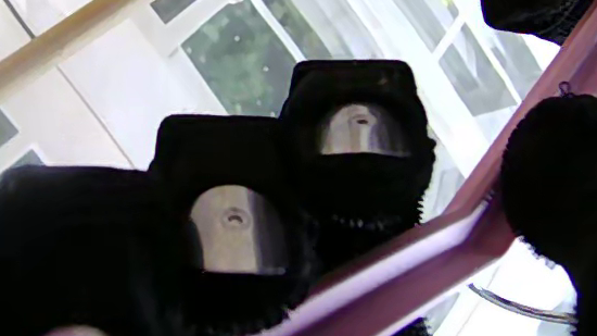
### What is the distance between the camera and pixel [380, 50]?
54.9 cm

### how far between pixel [529, 271] and pixel [380, 50]
31.5 cm

### Estimate the real-world distance between pixel [356, 303] and pixel [443, 96].
53.7 cm

